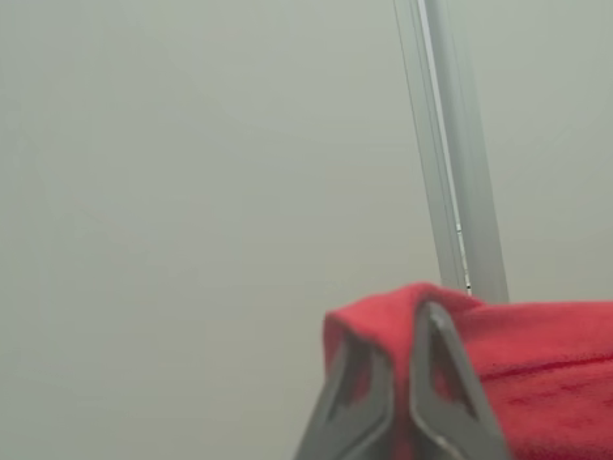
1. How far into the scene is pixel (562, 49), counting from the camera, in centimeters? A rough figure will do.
roughly 71 cm
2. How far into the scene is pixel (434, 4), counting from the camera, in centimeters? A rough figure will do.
roughly 68 cm
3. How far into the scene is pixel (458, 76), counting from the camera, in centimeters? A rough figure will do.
roughly 67 cm
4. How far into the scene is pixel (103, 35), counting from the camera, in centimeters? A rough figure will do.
roughly 60 cm
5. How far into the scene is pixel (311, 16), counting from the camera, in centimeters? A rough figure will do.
roughly 65 cm
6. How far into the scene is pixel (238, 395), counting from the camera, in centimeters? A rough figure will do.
roughly 59 cm
